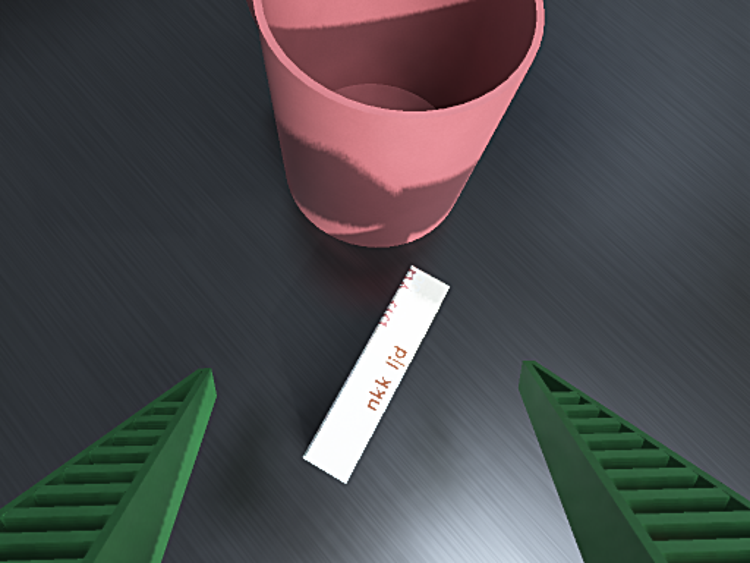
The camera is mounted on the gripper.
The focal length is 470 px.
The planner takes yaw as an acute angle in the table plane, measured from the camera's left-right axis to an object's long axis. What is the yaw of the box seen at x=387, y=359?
around 61°
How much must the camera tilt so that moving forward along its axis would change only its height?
around 18°
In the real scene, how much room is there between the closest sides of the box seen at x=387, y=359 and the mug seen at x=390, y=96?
around 0.9 in
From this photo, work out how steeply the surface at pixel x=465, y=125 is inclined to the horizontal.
around 90°
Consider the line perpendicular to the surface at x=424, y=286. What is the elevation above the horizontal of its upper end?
around 90°
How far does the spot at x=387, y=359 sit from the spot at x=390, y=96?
around 5.6 in
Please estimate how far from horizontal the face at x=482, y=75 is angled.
around 90°
